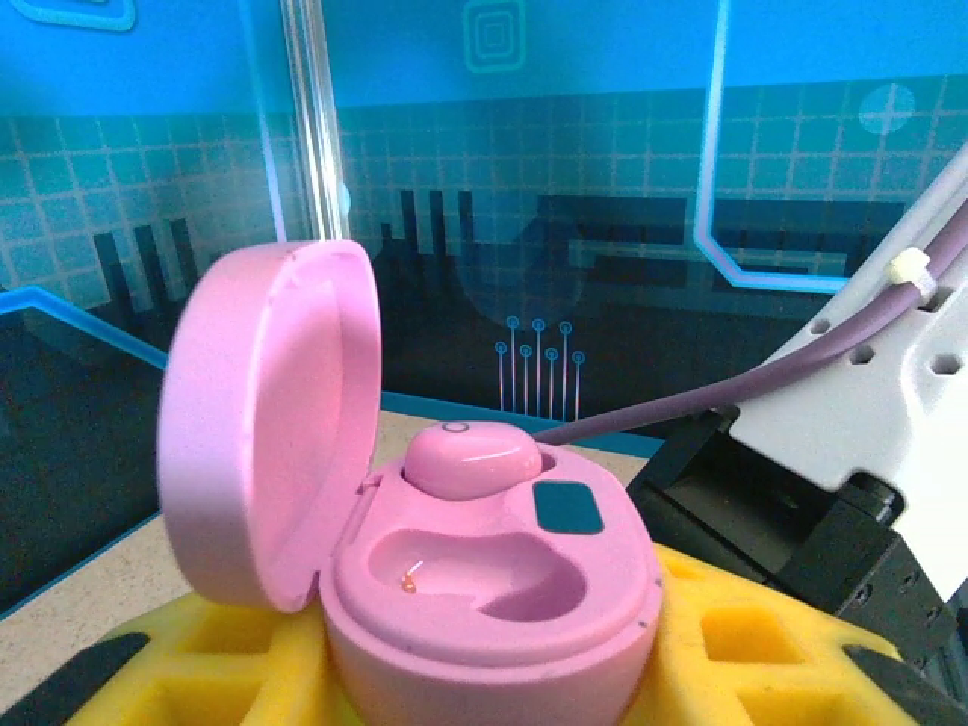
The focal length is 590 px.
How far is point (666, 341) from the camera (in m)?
0.706
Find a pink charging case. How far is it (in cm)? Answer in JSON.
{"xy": [481, 570], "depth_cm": 6.8}
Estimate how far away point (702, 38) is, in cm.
58.1
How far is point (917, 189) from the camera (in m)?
0.553
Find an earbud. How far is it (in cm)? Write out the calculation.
Pixel: (456, 462)
Opposite edges: (406, 461), (542, 461)
Span in the image = 542 − 406 = 136 px
Real span ≈ 1.9 cm
Depth = focal length × real span ÷ span in the image = 590 × 1.9 ÷ 136 = 8.2 cm
